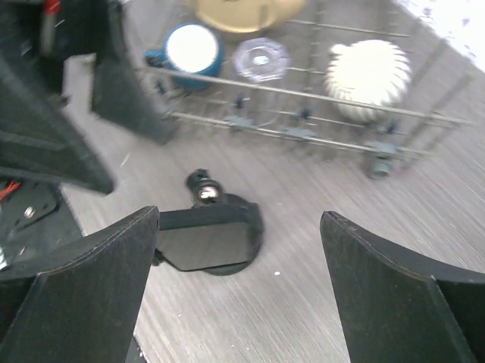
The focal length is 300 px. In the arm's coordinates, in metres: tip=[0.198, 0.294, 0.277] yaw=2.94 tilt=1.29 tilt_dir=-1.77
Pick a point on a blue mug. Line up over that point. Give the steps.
Blue mug: at (192, 49)
Where the gripper would land: (241, 265)
Gap right in the picture ~ -0.064 m
Gap up in the picture ~ 0.262 m
Picture right, in the arm's axes = (cos(yaw), sin(yaw)) = (cos(2.94), sin(2.94)) = (-0.980, 0.200)
Picture up, in the arm's axes = (-sin(yaw), cos(yaw)) = (-0.200, -0.980)
Move = gap right * picture right + gap up * picture up = -0.064 * (-0.980, 0.200) + 0.262 * (-0.200, -0.980) = (0.010, -0.270) m
Target = tip + move = (0.198, 0.294) + (0.010, -0.270) = (0.208, 0.024) m
Distance to move = sqrt(0.010**2 + (-0.270)**2) = 0.270 m
Lined up already (within 0.02 m)? 0.270 >= 0.02, so no
